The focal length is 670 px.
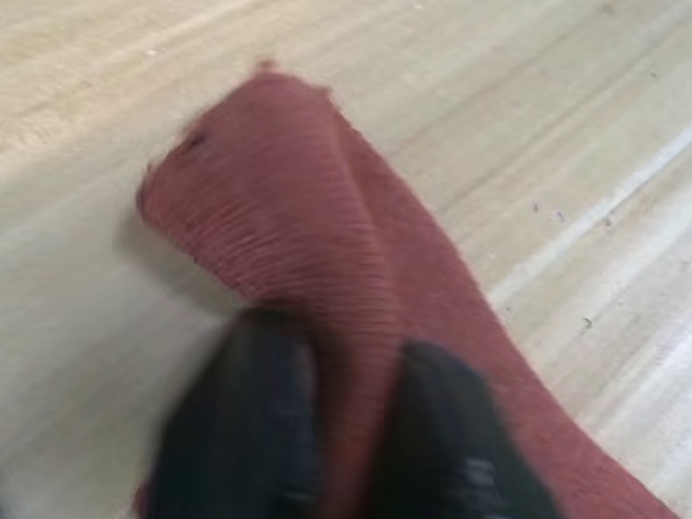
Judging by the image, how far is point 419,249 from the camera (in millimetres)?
123

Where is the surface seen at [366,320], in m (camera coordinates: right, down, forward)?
(0.002, 0.008, 0.083)

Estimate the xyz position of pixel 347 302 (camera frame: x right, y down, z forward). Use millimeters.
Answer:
(0, 5, 84)

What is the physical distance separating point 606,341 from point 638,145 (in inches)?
2.33

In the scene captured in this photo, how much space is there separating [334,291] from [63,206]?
7.8cm

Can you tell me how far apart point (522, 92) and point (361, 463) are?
0.137 meters

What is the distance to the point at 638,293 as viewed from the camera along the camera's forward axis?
16.8 cm

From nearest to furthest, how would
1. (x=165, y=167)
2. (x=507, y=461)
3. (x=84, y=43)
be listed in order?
(x=507, y=461) → (x=165, y=167) → (x=84, y=43)

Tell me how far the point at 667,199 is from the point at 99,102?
0.144m

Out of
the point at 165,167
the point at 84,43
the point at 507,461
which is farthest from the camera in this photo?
the point at 84,43

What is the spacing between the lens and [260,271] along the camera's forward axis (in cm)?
9.0

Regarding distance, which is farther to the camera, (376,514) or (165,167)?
(165,167)

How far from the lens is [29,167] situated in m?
0.138

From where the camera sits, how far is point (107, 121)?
149mm

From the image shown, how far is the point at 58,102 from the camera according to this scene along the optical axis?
14.7cm

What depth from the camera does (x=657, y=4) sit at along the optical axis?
21.7 cm

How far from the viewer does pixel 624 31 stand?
0.680 feet

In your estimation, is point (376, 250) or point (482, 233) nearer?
point (376, 250)

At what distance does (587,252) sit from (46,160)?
0.128 m

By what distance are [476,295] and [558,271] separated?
0.153 ft

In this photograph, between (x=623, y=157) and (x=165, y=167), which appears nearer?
(x=165, y=167)

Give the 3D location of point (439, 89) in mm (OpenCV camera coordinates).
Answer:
(24, -44, 182)

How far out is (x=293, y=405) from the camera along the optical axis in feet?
0.228
